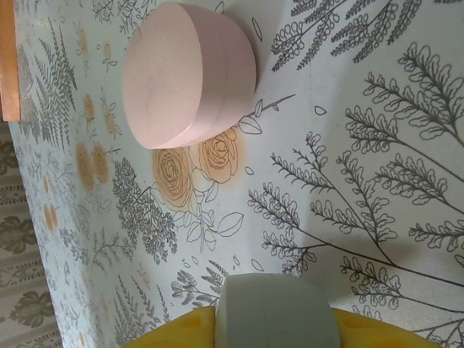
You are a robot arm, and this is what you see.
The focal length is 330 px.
The left/right displacement of the pink case at pixel column 190, row 75 relative to the tool tip is 1 in left.
From the look of it, the pink case at pixel column 190, row 75 is 4 in from the camera.
